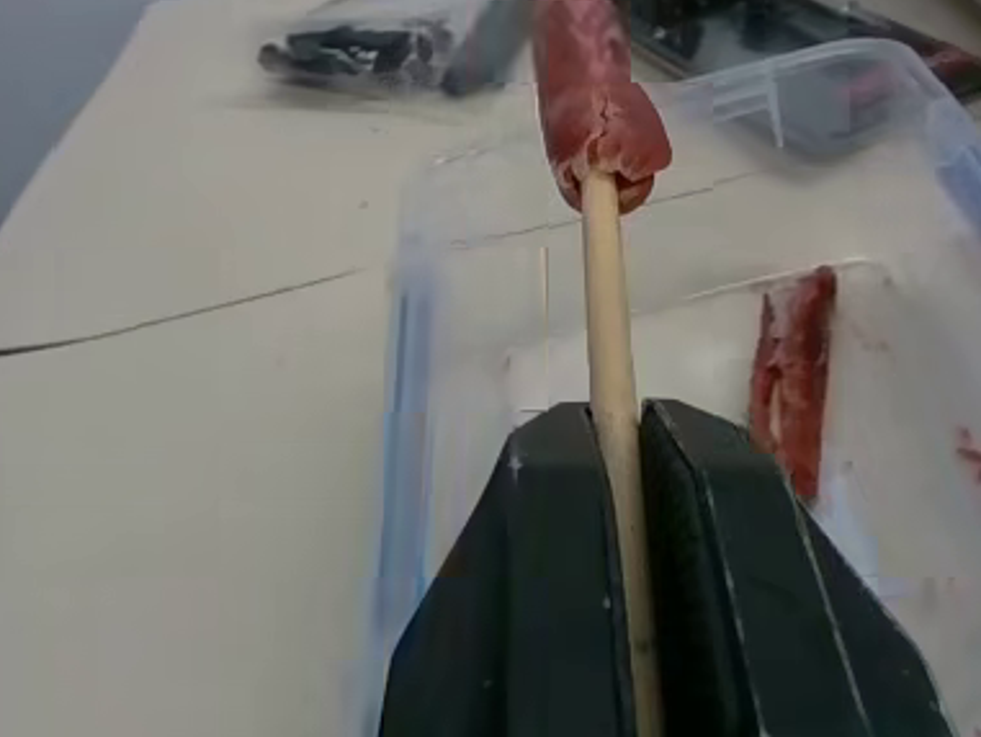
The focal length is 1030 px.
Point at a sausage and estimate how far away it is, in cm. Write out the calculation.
Location: (596, 114)
Endpoints: (538, 95), (629, 65)
Span in the image = √((629 − 538)² + (95 − 65)²) = 96 px
True span ≈ 1.4 cm
Depth = focal length × true span ÷ span in the image = 1030 × 1.4 ÷ 96 = 15.0 cm
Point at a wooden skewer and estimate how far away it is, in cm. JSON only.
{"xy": [614, 403], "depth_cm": 9.8}
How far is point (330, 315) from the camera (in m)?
0.358
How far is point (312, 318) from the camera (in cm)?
36.2
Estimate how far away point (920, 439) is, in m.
0.243
